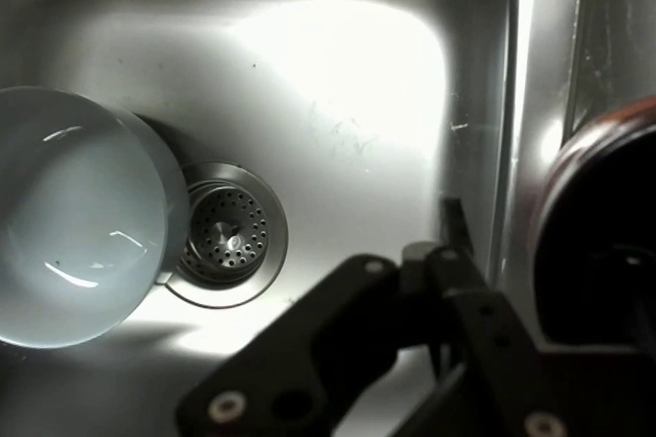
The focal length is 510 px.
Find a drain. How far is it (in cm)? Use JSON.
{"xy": [237, 243], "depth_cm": 41.4}
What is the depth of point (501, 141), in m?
0.248
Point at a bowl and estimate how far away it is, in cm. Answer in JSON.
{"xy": [72, 197], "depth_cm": 41.9}
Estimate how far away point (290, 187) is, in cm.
40.6
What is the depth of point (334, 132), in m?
0.398
